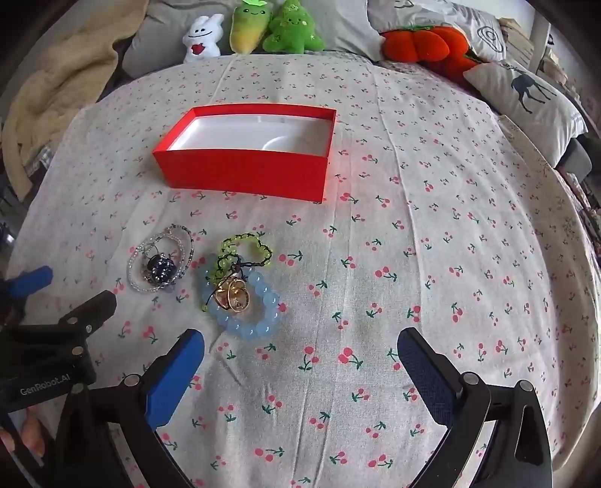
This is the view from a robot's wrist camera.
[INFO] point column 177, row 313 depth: 16.4 centimetres
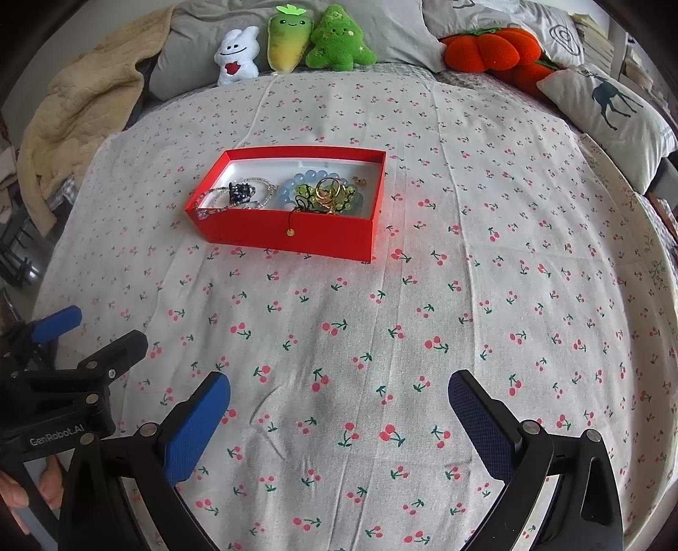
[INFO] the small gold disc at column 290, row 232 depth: 20.3 centimetres
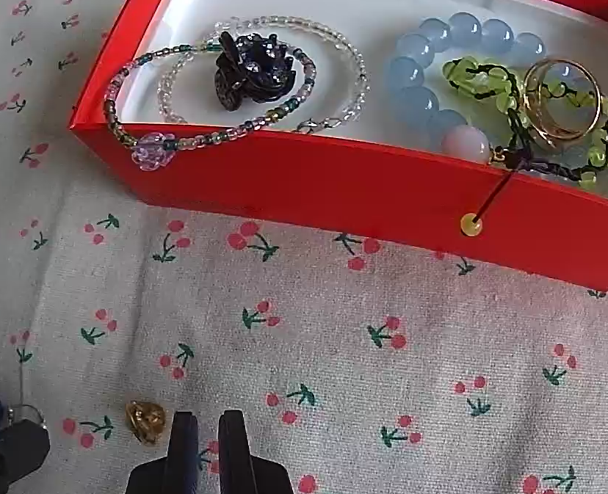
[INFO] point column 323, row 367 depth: 13.3 centimetres
